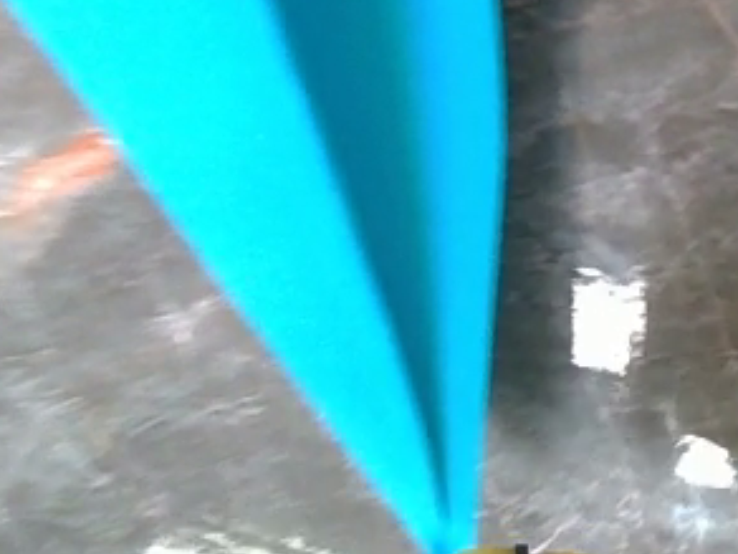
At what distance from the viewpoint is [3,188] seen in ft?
0.487

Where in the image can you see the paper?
(279, 11)

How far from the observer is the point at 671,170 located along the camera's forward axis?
3.75 inches

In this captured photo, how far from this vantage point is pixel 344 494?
135mm

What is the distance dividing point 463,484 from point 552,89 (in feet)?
0.145

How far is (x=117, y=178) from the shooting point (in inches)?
5.36

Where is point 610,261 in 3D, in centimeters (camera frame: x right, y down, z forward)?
(2.6, -0.2, 10.2)

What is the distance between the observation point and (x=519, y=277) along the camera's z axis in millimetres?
109

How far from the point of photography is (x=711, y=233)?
3.75 inches

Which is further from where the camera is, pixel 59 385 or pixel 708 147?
pixel 59 385

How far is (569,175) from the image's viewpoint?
10.1 centimetres

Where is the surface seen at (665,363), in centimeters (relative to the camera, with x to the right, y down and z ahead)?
(3.2, 0.9, 10.3)

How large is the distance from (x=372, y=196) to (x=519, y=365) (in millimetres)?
27

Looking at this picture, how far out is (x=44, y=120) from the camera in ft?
0.457

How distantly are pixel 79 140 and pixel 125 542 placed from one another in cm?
6.4

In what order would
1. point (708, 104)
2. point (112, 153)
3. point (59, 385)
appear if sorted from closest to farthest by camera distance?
point (708, 104) → point (112, 153) → point (59, 385)

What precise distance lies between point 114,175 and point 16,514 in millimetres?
70

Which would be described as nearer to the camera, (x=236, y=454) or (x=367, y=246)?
(x=367, y=246)
